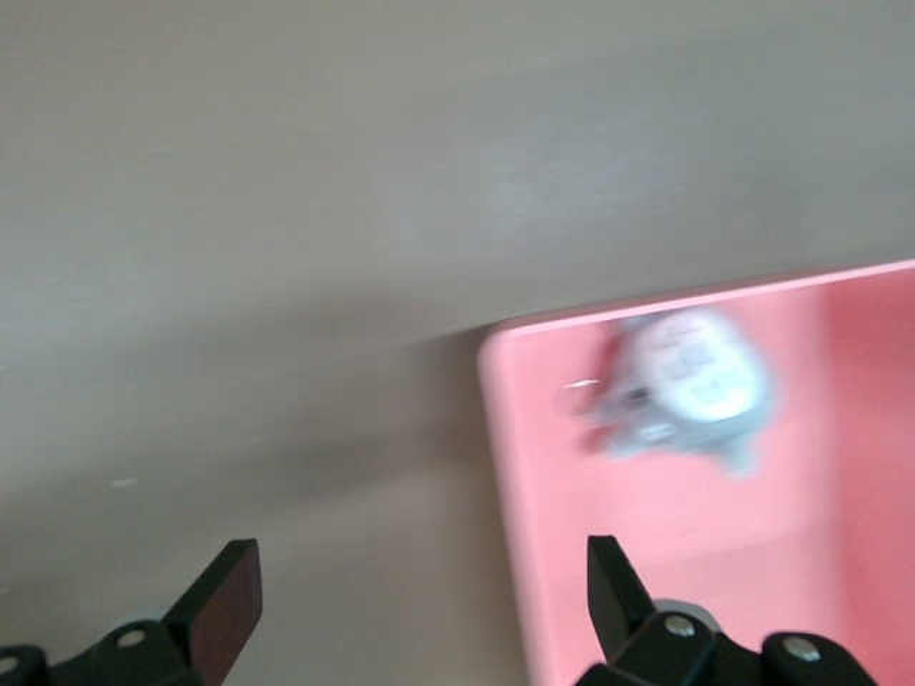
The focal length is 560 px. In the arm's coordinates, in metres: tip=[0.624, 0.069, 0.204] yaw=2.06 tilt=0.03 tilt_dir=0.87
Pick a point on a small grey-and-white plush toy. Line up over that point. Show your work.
Small grey-and-white plush toy: at (691, 385)
Spot straight below the gripper: (437, 389)
Error right in the picture ≈ 0.142 m
Error up in the picture ≈ 0.014 m
Picture right, in the arm's axes = (cos(yaw), sin(yaw)) = (cos(2.06), sin(2.06)) = (-0.470, 0.883)
Picture up, in the arm's axes = (-sin(yaw), cos(yaw)) = (-0.883, -0.470)
Move = error right * picture right + error up * picture up = 0.142 * (-0.470, 0.883) + 0.014 * (-0.883, -0.470) = (-0.079, 0.119) m
Target = tip + move = (0.624, 0.069) + (-0.079, 0.119) = (0.545, 0.188) m
Length of the move = sqrt((-0.079)^2 + 0.119^2) = 0.143 m
Lined up to begin with (within 0.02 m)? 0.143 >= 0.02, so no
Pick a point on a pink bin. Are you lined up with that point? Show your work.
Pink bin: at (802, 546)
Spot straight below the gripper: (437, 389)
Error right in the picture ≈ 0.262 m
Error up in the picture ≈ -0.123 m
Picture right, in the arm's axes = (cos(yaw), sin(yaw)) = (cos(2.06), sin(2.06)) = (-0.470, 0.883)
Picture up, in the arm's axes = (-sin(yaw), cos(yaw)) = (-0.883, -0.470)
Move = error right * picture right + error up * picture up = 0.262 * (-0.470, 0.883) + (-0.123) * (-0.883, -0.470) = (-0.015, 0.289) m
Target = tip + move = (0.624, 0.069) + (-0.015, 0.289) = (0.609, 0.358) m
Length of the move = sqrt((-0.015)^2 + 0.289^2) = 0.289 m
Lined up (within 0.02 m)? 0.289 >= 0.02, so no
